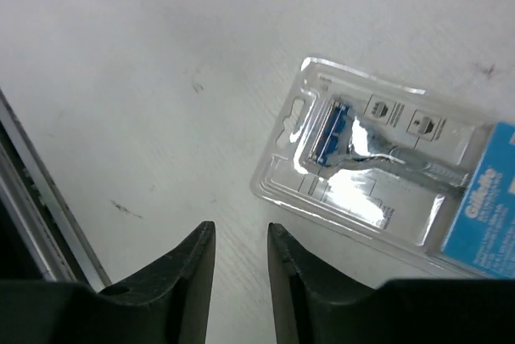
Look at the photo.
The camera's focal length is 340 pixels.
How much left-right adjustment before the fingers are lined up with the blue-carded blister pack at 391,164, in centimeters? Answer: 9.8 centimeters right.
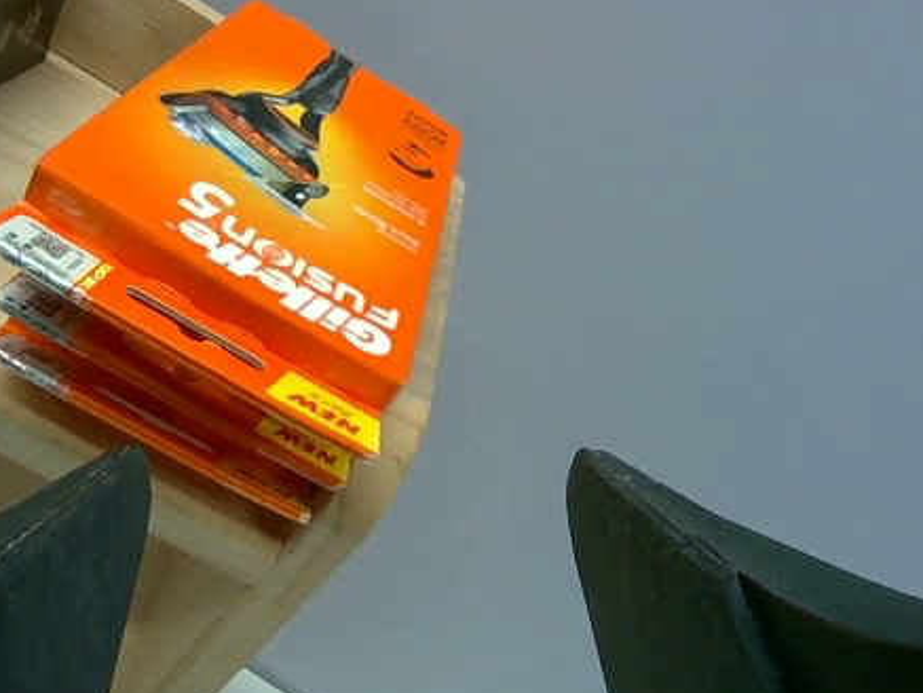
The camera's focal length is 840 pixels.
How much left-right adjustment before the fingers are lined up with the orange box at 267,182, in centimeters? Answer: 2.2 centimeters left.
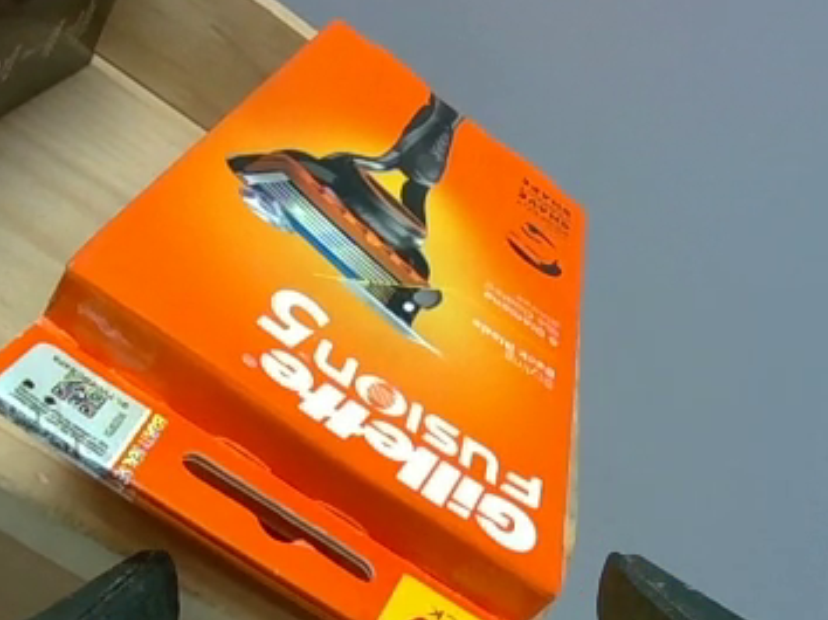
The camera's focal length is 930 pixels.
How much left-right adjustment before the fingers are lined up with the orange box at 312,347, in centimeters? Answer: 1.1 centimeters left.
